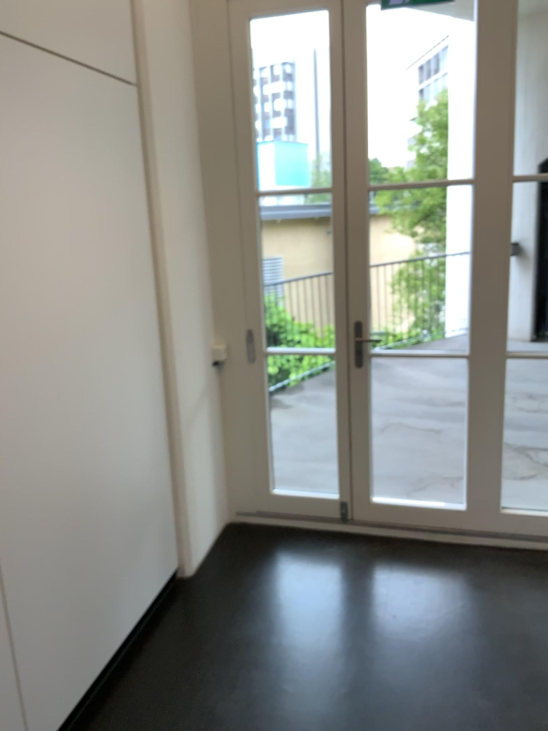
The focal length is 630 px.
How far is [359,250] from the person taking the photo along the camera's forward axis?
2939 millimetres

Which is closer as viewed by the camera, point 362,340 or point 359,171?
point 359,171

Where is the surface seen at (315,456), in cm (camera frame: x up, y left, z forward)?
(-59, -27, 410)

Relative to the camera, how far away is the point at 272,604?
2685 millimetres

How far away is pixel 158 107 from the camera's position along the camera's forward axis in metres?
2.58

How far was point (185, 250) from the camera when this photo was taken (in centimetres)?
288

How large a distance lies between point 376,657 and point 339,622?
239mm

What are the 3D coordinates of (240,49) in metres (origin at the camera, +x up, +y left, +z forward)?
(1.45, 0.15, 2.85)

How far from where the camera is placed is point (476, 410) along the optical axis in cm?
294

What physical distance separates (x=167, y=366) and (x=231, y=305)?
0.56m

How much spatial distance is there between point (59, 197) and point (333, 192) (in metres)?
1.36

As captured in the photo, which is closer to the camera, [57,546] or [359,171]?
[57,546]

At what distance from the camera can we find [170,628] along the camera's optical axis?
8.45 ft

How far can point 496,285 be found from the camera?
9.19 ft

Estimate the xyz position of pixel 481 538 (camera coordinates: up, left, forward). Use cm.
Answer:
(-84, -101, 307)

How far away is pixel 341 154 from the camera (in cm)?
283

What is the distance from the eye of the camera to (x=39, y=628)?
1.90m

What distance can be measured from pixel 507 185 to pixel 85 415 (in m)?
2.01

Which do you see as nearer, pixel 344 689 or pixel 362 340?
pixel 344 689

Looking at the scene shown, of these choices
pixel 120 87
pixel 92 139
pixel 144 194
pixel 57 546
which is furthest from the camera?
pixel 144 194

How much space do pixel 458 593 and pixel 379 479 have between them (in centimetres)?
117

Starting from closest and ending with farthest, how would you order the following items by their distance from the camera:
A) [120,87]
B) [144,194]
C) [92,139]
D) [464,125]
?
[92,139] < [120,87] < [144,194] < [464,125]

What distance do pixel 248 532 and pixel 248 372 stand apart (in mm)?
849
